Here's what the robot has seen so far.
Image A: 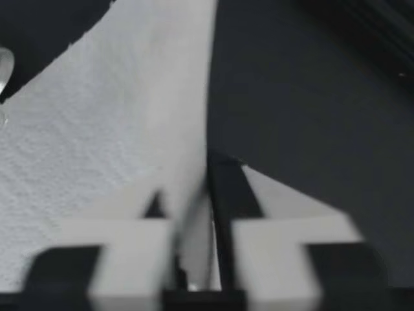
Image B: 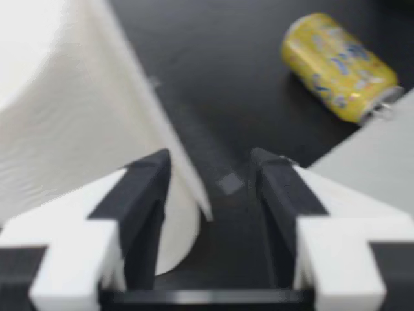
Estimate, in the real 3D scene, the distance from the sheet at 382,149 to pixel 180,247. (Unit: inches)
Roughly 8.7in.

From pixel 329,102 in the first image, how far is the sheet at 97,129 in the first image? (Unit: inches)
Estimated: 4.9in.

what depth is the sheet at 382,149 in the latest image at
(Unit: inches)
Somewhere near 16.0in.

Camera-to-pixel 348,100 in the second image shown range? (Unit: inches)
That's 15.5in.

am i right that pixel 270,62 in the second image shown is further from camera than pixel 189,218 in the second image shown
yes

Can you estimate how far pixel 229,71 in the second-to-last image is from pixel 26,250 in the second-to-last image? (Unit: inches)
Close to 5.2in.

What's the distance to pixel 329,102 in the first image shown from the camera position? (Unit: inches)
Roughly 8.9in.

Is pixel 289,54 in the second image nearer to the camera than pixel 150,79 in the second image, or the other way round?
Pixel 289,54 in the second image, it seems.

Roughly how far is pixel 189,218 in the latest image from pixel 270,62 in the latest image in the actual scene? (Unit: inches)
The distance is about 8.5in.

